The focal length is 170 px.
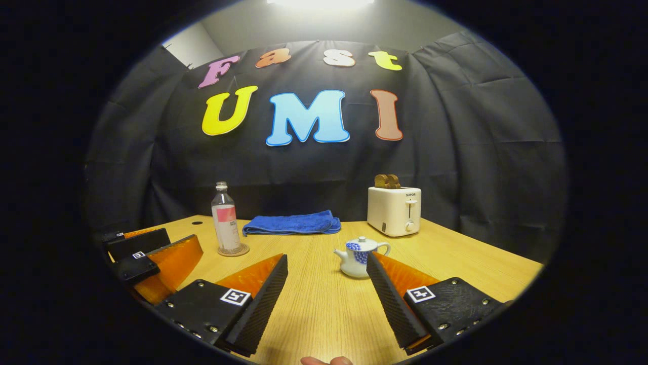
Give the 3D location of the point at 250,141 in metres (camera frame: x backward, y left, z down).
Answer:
(-0.629, 0.322, -0.220)

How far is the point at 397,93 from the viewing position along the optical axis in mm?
670

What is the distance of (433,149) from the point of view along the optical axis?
2.113 ft

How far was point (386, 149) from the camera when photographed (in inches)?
26.58

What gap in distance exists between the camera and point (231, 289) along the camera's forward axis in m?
0.064

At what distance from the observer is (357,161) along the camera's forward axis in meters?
0.661

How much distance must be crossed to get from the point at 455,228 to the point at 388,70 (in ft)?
3.399

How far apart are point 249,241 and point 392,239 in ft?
1.456

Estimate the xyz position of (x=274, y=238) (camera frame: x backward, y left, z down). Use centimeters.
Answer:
(-48.7, 16.6, 19.1)

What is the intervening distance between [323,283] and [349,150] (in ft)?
1.847

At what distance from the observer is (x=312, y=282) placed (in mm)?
250

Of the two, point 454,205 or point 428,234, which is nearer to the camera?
point 428,234

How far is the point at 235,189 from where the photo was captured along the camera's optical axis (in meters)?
0.651

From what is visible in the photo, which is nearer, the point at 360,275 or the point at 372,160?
the point at 360,275

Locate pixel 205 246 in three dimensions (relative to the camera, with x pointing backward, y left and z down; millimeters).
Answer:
(-358, 358, 204)

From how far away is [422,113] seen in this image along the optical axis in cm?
66.4

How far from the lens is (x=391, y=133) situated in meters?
0.673

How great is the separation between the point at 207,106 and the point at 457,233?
50.30 inches

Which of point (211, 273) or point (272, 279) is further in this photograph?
point (211, 273)

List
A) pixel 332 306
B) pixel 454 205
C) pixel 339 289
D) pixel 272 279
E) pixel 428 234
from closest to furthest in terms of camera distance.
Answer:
pixel 272 279 → pixel 332 306 → pixel 339 289 → pixel 428 234 → pixel 454 205

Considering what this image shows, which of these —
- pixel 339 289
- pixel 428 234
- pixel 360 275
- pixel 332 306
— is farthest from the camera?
pixel 428 234

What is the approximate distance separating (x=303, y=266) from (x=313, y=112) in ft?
2.140

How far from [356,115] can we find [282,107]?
13.23 inches
